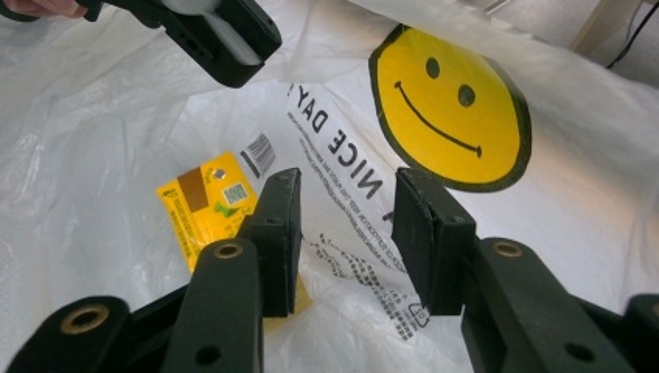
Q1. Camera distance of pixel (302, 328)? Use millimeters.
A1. Approximately 224 millimeters

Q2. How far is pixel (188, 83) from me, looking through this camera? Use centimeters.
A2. Approximately 35.7 centimeters

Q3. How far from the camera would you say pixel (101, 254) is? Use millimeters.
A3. Approximately 258 millimeters

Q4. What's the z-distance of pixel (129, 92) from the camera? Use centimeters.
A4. Approximately 35.3 centimeters

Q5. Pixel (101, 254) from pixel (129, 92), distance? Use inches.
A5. Approximately 7.1 inches

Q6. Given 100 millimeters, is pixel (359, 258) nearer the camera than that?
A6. Nope

